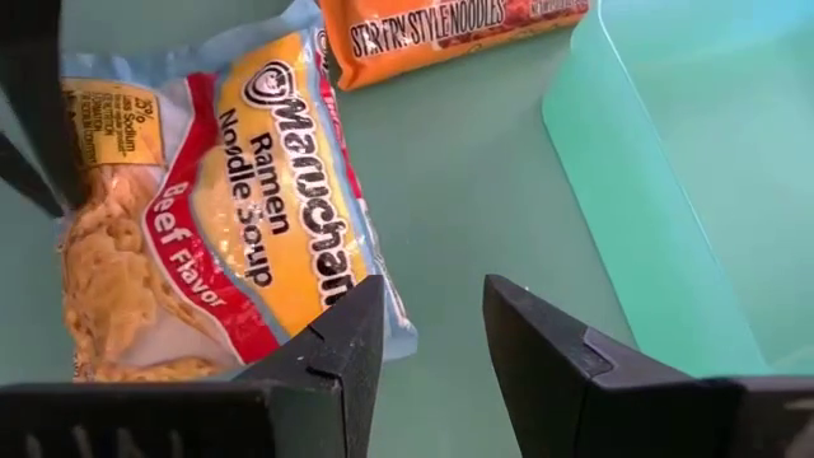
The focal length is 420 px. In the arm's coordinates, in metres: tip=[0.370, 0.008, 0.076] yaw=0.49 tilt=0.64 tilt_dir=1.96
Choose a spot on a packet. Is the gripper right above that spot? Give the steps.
Packet: pixel (219, 242)
Where the gripper would land: (416, 319)
Gap right in the picture ~ -0.070 m
Gap up in the picture ~ 0.020 m
Picture right, in the arm's axes = (cos(yaw), sin(yaw)) = (cos(0.49), sin(0.49)) = (0.882, 0.471)
Picture up, in the arm's axes = (-sin(yaw), cos(yaw)) = (-0.471, 0.882)
Move = gap right * picture right + gap up * picture up = -0.070 * (0.882, 0.471) + 0.020 * (-0.471, 0.882) = (-0.071, -0.015) m
New position = tip + move = (0.370, 0.008) + (-0.071, -0.015) = (0.299, -0.007) m
Length of the move = sqrt((-0.071)**2 + (-0.015)**2) = 0.073 m
Lined up (within 0.02 m)? 0.073 >= 0.02, so no
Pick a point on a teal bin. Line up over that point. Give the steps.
Teal bin: pixel (679, 102)
Where the gripper would land: (416, 319)
Gap right in the picture ~ 0.149 m
Gap up in the picture ~ 0.121 m
Picture right, in the arm's axes = (cos(yaw), sin(yaw)) = (cos(0.49), sin(0.49)) = (0.882, 0.471)
Picture up, in the arm's axes = (-sin(yaw), cos(yaw)) = (-0.471, 0.882)
Move = gap right * picture right + gap up * picture up = 0.149 * (0.882, 0.471) + 0.121 * (-0.471, 0.882) = (0.074, 0.177) m
New position = tip + move = (0.370, 0.008) + (0.074, 0.177) = (0.444, 0.185) m
Length of the move = sqrt(0.074**2 + 0.177**2) = 0.192 m
Lined up to begin with (within 0.02 m)? 0.192 >= 0.02, so no
